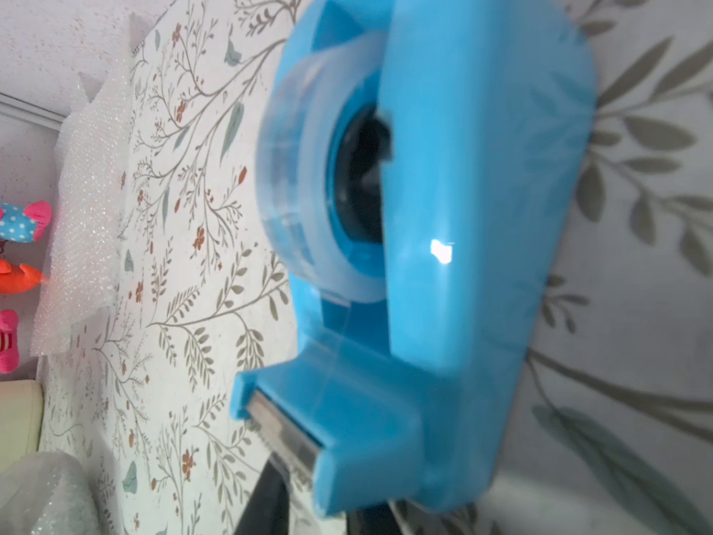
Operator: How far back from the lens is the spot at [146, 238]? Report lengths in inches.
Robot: 10.5 in
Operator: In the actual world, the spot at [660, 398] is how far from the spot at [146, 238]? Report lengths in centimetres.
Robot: 30.3 cm
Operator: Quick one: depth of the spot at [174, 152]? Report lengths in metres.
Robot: 0.242 m
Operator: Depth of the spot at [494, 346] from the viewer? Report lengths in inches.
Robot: 2.7 in
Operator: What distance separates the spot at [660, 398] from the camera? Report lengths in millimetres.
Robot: 66 mm
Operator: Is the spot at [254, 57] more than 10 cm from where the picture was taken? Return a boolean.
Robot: True
